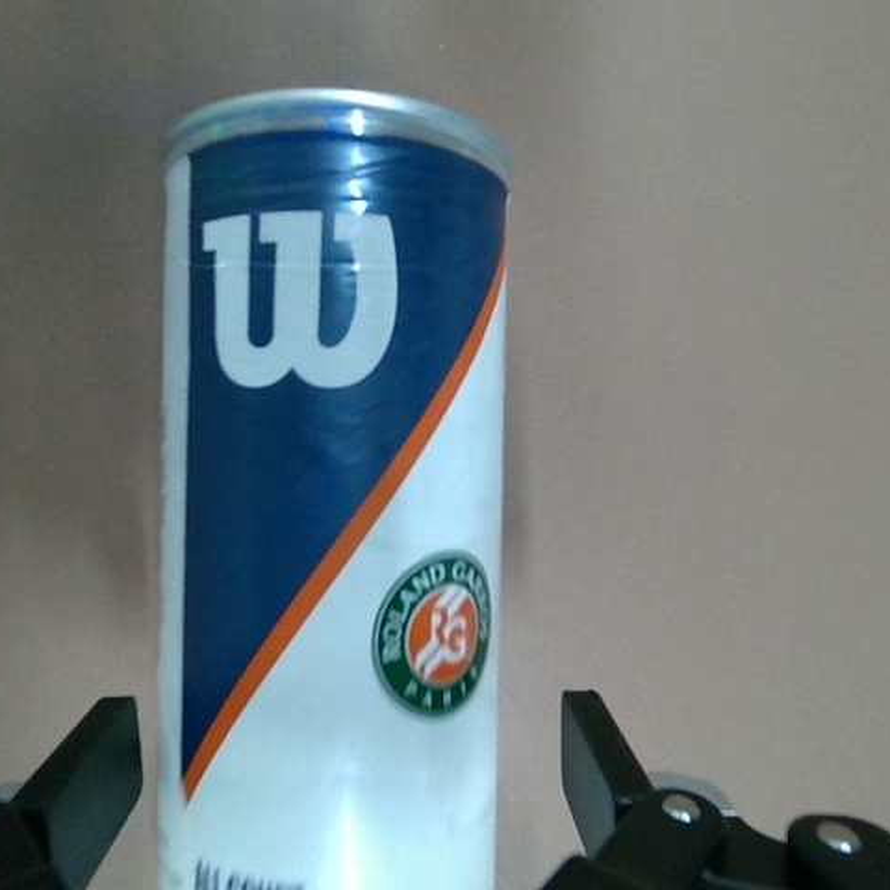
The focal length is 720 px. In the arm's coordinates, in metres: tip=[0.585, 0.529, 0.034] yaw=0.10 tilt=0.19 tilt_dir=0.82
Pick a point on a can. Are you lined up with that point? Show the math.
Can: pixel (334, 258)
Where the gripper would land: (352, 709)
Gap right in the image ≈ -0.005 m
Gap up in the image ≈ 0.090 m
Image right, in the arm's axes = (cos(yaw), sin(yaw)) = (cos(0.10), sin(0.10)) = (0.995, 0.100)
Image up, in the arm's axes = (-sin(yaw), cos(yaw)) = (-0.100, 0.995)
Move = gap right × image right + gap up × image up = -0.005 × (0.995, 0.100) + 0.090 × (-0.100, 0.995) = (-0.014, 0.089) m
Target = tip + move = (0.585, 0.529) + (-0.014, 0.089) = (0.571, 0.618) m
Length of the move = √((-0.014)² + 0.089²) = 0.090 m
Lined up (within 0.02 m)? 0.090 ≥ 0.02, so no
